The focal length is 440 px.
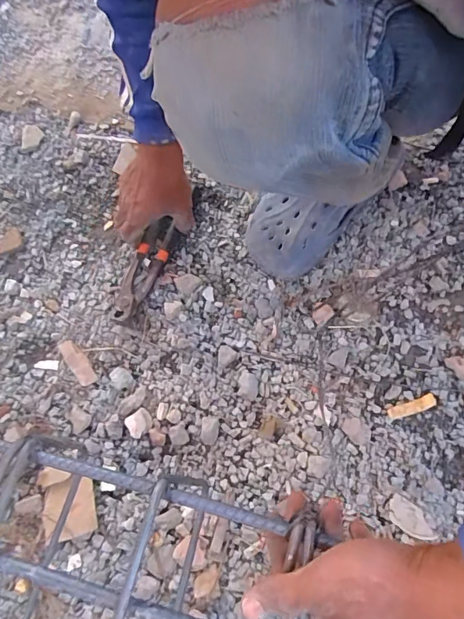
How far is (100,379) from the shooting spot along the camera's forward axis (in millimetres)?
543

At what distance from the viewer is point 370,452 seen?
1.638ft

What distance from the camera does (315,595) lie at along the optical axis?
250 mm

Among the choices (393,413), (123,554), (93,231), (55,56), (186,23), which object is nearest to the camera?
(186,23)

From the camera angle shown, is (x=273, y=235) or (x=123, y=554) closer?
(x=123, y=554)

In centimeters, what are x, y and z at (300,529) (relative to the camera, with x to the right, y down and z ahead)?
(4.5, 14.5, 29.0)

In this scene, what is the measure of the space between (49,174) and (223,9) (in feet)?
1.792

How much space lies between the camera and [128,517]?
482mm

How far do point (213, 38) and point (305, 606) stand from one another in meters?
0.304

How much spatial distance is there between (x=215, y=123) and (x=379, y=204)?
0.424m

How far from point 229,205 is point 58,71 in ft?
1.311

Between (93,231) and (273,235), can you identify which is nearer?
(273,235)

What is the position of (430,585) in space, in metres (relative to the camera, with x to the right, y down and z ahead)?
(0.102, 0.142, 0.226)

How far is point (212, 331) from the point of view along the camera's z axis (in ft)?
1.820

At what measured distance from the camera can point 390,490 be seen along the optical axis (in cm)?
48.2

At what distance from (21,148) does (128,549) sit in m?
0.587

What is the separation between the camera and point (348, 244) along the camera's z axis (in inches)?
22.99

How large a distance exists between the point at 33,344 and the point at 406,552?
48.4 cm

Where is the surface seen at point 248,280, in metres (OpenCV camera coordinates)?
(0.021, -0.038, 0.575)

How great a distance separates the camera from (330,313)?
54.7 cm

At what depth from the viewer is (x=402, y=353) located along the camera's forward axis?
537 mm

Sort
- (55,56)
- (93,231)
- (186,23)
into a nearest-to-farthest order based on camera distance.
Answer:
(186,23), (93,231), (55,56)
